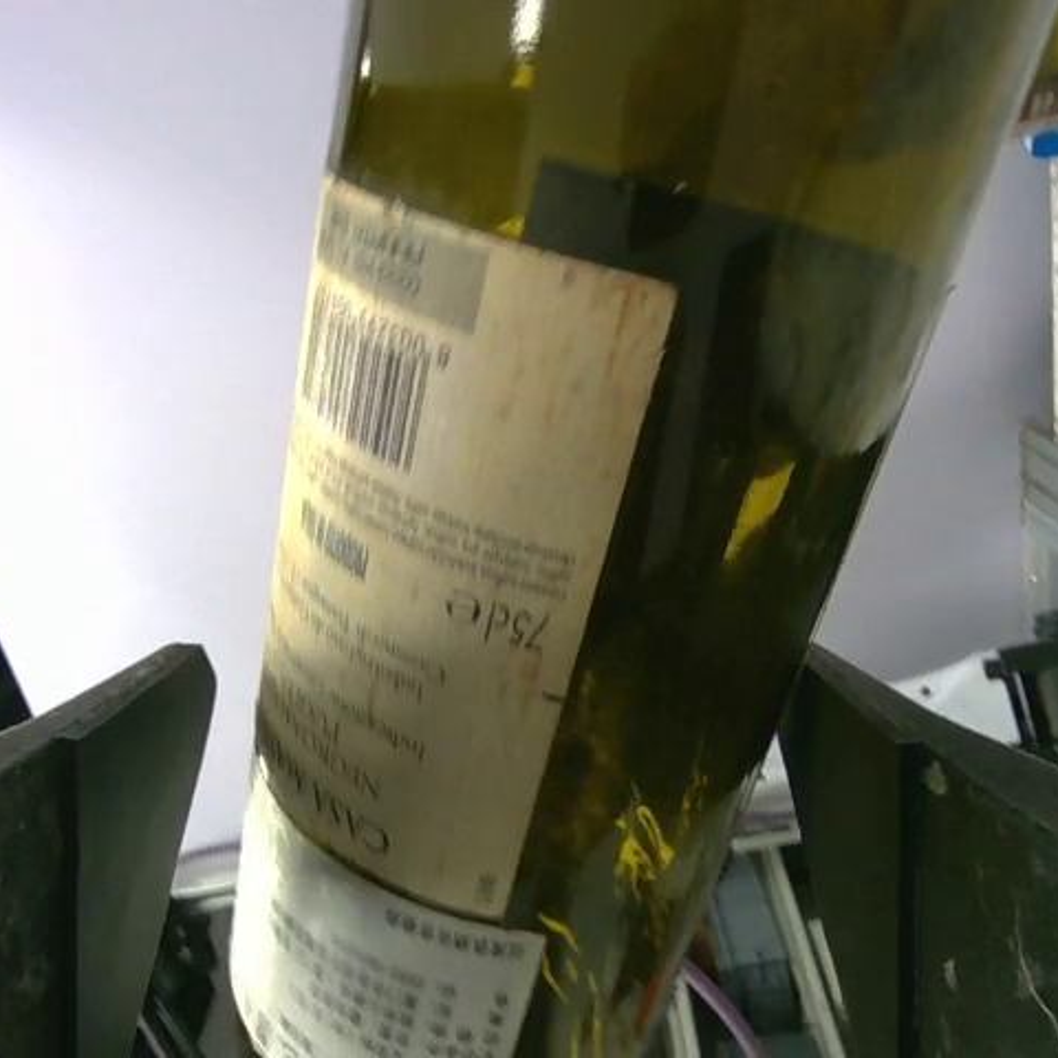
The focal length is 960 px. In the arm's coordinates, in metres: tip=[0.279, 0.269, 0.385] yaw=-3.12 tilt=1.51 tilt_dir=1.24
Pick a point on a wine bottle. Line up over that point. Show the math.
Wine bottle: pixel (651, 188)
Where the gripper would land: right of the picture
Offset right in the picture: about -0.071 m
Offset up in the picture: about 0.038 m
Picture right, in the arm's axes = (cos(yaw), sin(yaw)) = (cos(-3.12), sin(-3.12)) = (-1.000, -0.022)
Picture up, in the arm's axes = (-sin(yaw), cos(yaw)) = (0.022, -1.000)
Move = offset right * picture right + offset up * picture up = -0.071 * (-1.000, -0.022) + 0.038 * (0.022, -1.000) = (0.072, -0.036) m
New position = tip + move = (0.279, 0.269) + (0.072, -0.036) = (0.351, 0.233) m
Distance to move = sqrt(0.072^2 + (-0.036)^2) = 0.080 m
Lined up already (within 0.02 m)? 0.080 >= 0.02, so no
